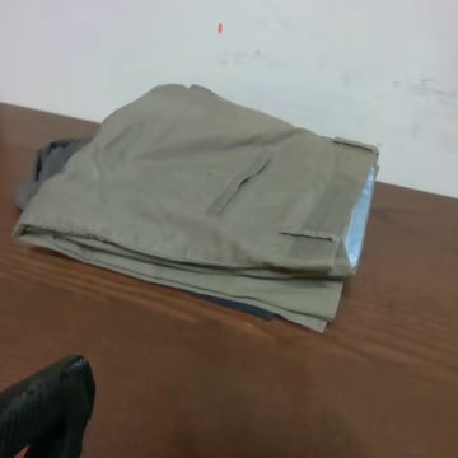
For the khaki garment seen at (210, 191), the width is 27.9 cm.
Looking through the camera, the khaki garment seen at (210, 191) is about 38.0 cm away.
